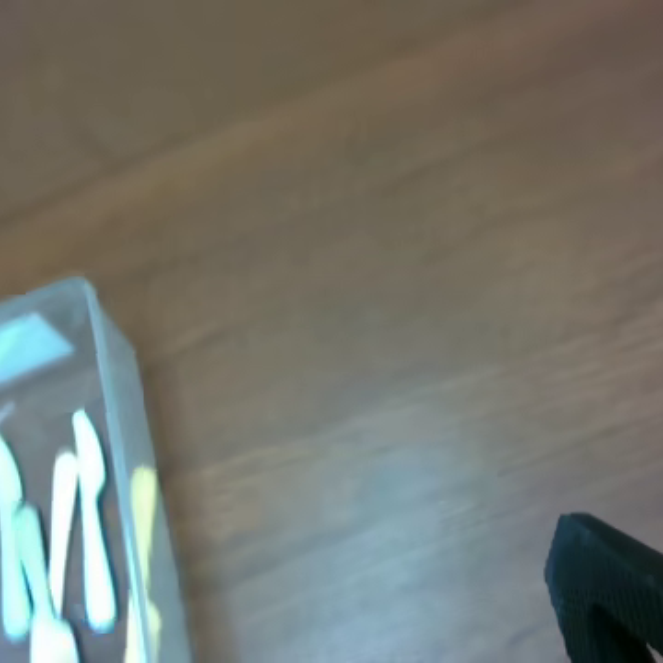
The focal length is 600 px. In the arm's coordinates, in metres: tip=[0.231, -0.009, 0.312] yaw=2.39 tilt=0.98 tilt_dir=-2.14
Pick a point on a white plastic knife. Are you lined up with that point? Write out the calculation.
White plastic knife: pixel (91, 466)
Where the gripper would land, going straight down: (398, 644)
Offset right in the picture: about -0.229 m
Offset up in the picture: about 0.131 m
Picture right, in the arm's axes = (cos(yaw), sin(yaw)) = (cos(2.39), sin(2.39)) = (-0.731, 0.683)
Picture up, in the arm's axes = (-sin(yaw), cos(yaw)) = (-0.683, -0.731)
Move = offset right * picture right + offset up * picture up = -0.229 * (-0.731, 0.683) + 0.131 * (-0.683, -0.731) = (0.078, -0.252) m
New position = tip + move = (0.231, -0.009) + (0.078, -0.252) = (0.309, -0.261) m
Length of the move = sqrt(0.078^2 + (-0.252)^2) = 0.264 m
Lined up (within 0.02 m)? 0.264 >= 0.02, so no
